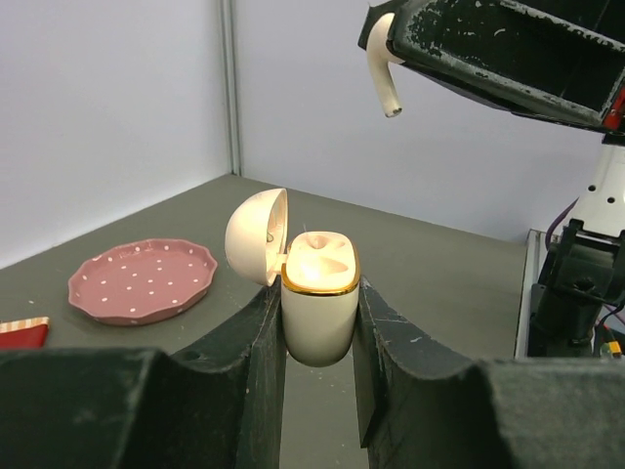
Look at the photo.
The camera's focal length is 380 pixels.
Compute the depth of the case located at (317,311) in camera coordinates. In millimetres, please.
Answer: Roughly 101 millimetres from the viewpoint.
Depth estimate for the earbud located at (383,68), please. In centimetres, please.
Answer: The camera is 12 centimetres from the earbud located at (383,68).
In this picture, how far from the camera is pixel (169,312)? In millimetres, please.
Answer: 485 millimetres.
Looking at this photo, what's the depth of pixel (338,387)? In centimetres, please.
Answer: 41 centimetres.
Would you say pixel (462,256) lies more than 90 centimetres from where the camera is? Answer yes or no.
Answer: No
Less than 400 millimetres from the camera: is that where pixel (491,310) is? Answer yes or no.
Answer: No
